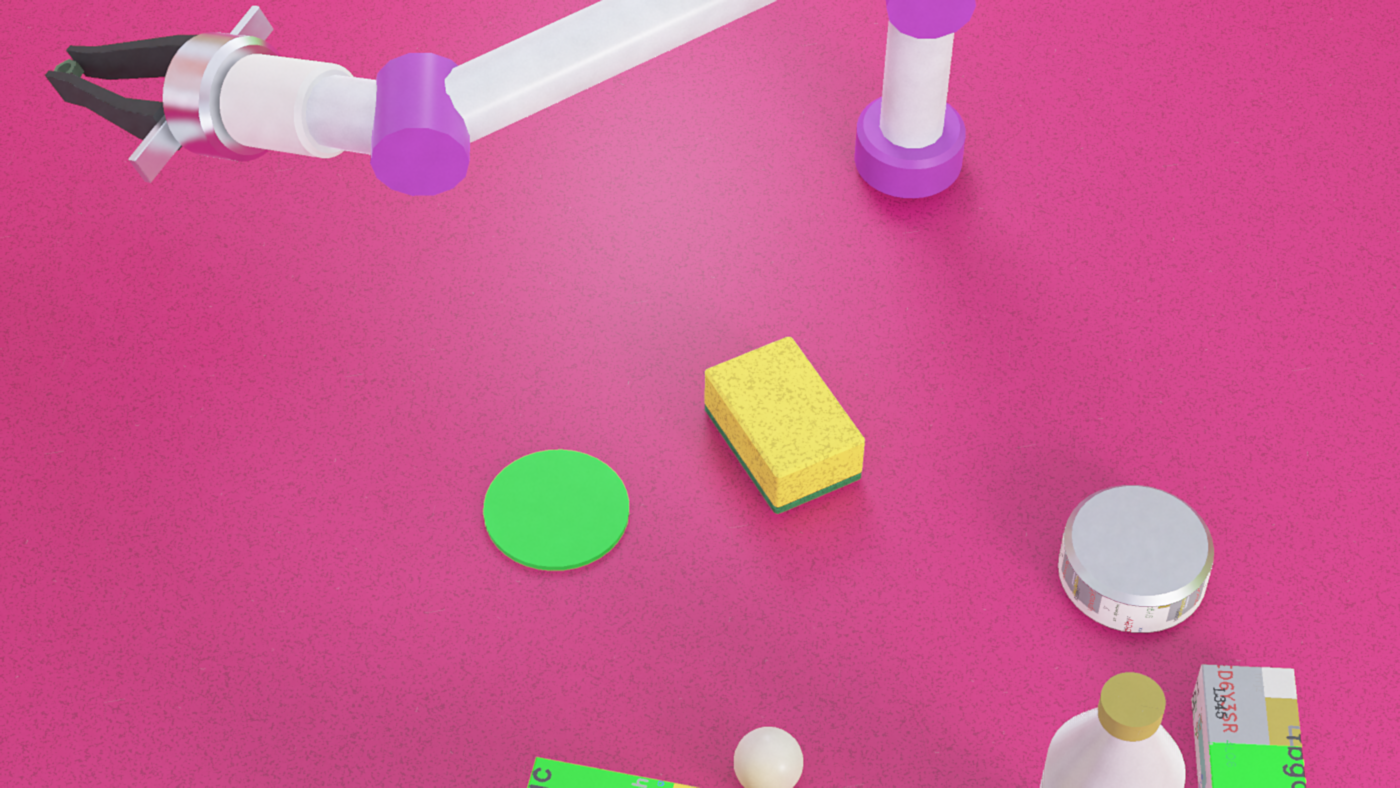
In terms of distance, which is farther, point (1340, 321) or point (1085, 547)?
point (1340, 321)

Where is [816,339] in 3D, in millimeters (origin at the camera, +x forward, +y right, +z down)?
(1601, 72, -34)

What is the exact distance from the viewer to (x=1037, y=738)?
142.1cm

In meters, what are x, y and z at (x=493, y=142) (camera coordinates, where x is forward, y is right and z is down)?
(1.706, -0.137, -0.166)

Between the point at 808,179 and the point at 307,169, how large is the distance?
1.077 ft

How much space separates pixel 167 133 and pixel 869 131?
1.474ft

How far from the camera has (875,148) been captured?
1657 mm

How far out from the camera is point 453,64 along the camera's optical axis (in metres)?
1.429

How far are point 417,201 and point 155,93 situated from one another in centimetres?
20.7

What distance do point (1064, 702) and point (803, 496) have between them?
0.197 m

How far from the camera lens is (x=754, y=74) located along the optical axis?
1749 mm

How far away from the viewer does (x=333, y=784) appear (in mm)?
1399

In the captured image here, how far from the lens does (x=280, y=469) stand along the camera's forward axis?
1.534 meters

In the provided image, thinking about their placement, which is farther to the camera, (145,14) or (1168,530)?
(145,14)

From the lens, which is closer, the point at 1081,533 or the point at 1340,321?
the point at 1081,533

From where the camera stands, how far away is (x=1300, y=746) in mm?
1376

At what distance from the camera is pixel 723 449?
154.6 centimetres
